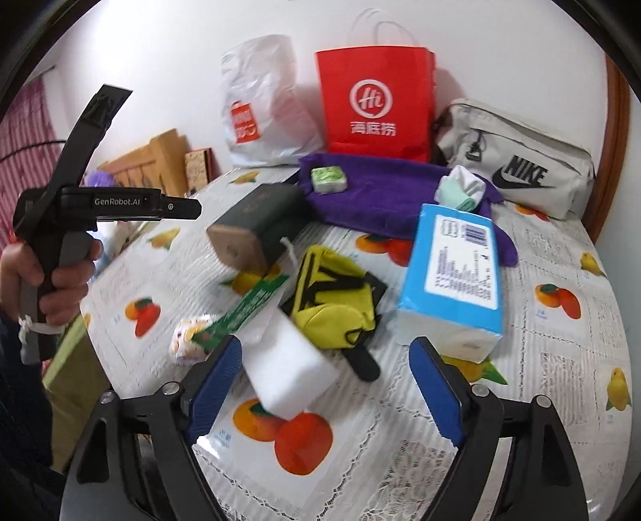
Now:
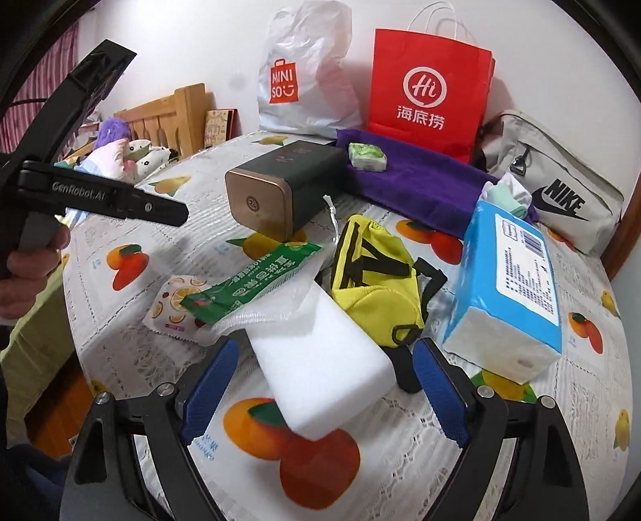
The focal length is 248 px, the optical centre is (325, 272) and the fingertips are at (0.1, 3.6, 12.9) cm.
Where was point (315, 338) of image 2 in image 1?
[278, 350]
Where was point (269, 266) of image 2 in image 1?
[252, 300]
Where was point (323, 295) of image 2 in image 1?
[284, 318]
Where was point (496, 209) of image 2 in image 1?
[439, 209]
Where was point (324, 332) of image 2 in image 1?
[284, 344]
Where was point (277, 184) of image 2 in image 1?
[246, 234]
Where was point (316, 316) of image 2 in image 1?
[279, 334]
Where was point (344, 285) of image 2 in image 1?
[302, 307]
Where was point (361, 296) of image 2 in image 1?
[312, 315]
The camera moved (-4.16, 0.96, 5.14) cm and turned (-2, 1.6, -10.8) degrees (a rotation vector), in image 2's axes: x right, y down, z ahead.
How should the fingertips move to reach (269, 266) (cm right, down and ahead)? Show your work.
Match in image 1: (252, 300)
Lens distortion: too large to triangulate
Depth by eye ~ 19.6 cm
Right of the camera = (x - centre x) * depth / focal length = (269 - 325) * 19.6 / 248 = -4.4 cm
Down from the camera = (y - centre y) * depth / focal length = (266 - 272) * 19.6 / 248 = -0.5 cm
Offset = (right, down, depth) - fingertips = (-4.4, -0.5, 19.6) - (0.1, 3.6, 12.9) = (-4.5, -4.1, 6.7) cm
Between the fingers? no
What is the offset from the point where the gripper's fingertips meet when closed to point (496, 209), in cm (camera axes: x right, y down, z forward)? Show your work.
Match in image 1: (439, 209)
Lens distortion: too large to triangulate
Depth by eye ~ 20.4 cm
Right of the camera ~ 17.5 cm
Down from the camera ~ -6.6 cm
Offset = (right, down, depth) - fingertips = (17.5, -6.6, 20.4) - (0.1, 3.6, 12.9) = (17.4, -10.2, 7.5) cm
Between the fingers? no
